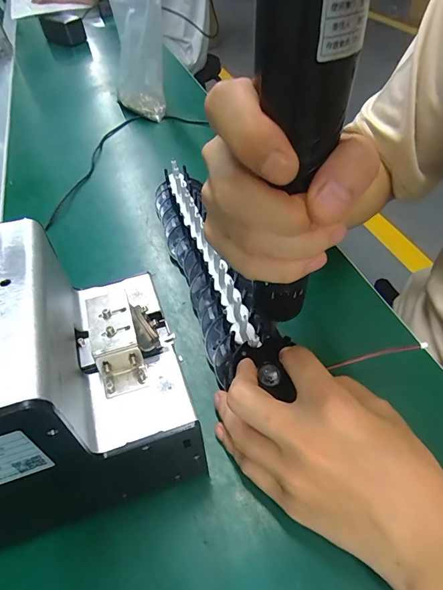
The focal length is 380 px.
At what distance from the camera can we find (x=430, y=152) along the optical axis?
0.340 meters

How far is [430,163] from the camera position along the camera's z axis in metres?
0.351

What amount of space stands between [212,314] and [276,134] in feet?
0.694

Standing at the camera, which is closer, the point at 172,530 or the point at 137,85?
the point at 172,530

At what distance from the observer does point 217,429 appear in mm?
268

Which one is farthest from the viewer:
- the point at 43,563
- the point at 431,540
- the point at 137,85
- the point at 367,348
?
the point at 137,85

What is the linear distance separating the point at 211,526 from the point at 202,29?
1.569 meters

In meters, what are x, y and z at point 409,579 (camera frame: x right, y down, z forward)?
(0.089, 0.136, 0.181)

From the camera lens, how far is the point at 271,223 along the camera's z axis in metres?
0.165

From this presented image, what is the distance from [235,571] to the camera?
0.223m

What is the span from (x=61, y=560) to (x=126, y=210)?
0.347 meters

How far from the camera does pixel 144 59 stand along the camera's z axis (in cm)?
60.9

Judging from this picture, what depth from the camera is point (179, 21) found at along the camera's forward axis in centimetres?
129.4

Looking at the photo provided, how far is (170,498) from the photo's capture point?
0.246 m

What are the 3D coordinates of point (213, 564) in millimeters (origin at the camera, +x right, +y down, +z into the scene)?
(-5, 160, 225)

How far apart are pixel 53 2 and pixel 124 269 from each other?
1.430 meters

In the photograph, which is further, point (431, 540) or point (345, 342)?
point (345, 342)

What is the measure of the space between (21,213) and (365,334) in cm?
99.0

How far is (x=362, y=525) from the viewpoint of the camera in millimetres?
192

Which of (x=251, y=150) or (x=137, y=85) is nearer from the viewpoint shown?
(x=251, y=150)

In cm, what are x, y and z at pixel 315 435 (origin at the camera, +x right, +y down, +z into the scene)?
(4.9, 7.3, 19.6)

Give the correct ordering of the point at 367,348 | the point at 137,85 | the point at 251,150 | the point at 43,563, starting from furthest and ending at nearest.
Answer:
the point at 137,85 > the point at 367,348 > the point at 43,563 > the point at 251,150

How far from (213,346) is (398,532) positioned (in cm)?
17.4
